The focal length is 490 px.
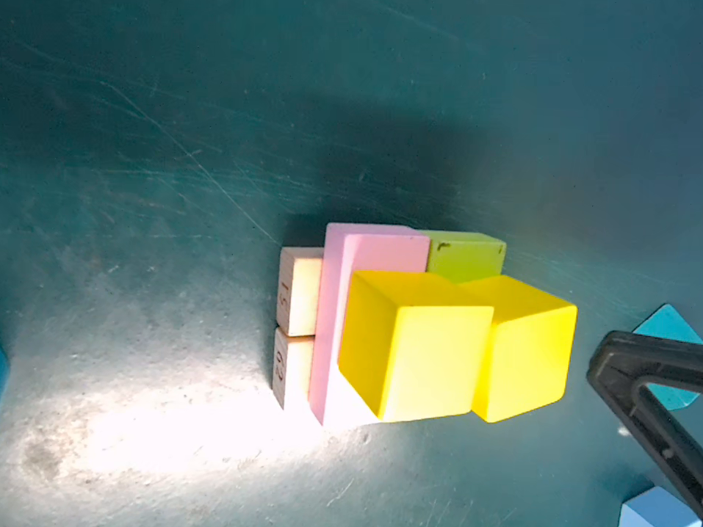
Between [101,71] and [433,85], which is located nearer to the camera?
[101,71]

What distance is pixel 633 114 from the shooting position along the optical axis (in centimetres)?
21.6

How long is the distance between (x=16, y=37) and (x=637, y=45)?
21.6cm

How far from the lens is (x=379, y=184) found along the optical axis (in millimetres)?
174

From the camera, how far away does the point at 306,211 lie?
6.49 inches

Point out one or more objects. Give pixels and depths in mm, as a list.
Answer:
- pink slab [335,322]: 147 mm
- lime slab [463,256]: 161 mm

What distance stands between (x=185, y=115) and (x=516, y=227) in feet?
0.439

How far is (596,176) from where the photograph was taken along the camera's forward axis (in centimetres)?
21.7

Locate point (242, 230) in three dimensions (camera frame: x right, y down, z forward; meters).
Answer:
(-0.035, -0.009, 0.157)

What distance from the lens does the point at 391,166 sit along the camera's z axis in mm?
173

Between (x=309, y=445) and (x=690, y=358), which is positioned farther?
(x=309, y=445)

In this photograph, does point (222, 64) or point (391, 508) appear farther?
point (391, 508)

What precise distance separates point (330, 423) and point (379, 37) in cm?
11.5

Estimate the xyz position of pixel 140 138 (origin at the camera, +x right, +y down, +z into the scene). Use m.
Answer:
(-0.059, -0.032, 0.138)

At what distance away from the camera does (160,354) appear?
0.512ft

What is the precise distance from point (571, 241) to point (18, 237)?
207 mm

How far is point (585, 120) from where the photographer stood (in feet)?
0.674

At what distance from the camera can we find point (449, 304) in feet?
0.418
